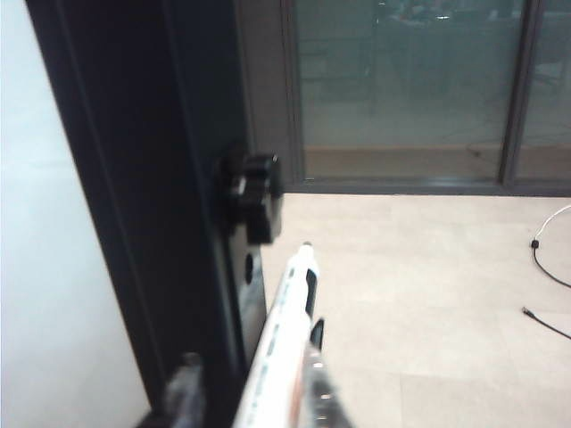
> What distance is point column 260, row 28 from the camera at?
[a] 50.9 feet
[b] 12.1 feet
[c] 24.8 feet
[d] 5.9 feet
[d] 5.9 feet
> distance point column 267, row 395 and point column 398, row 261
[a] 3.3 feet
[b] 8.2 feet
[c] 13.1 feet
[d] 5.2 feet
[d] 5.2 feet
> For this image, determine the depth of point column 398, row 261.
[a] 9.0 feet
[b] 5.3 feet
[b] 5.3 feet
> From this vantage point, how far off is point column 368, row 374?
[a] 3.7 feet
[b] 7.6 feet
[a] 3.7 feet
